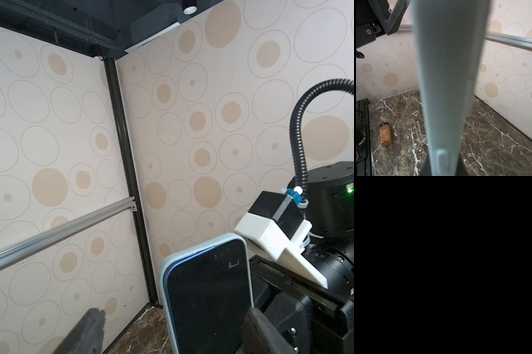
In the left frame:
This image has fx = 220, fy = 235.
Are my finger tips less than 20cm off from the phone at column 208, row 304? yep
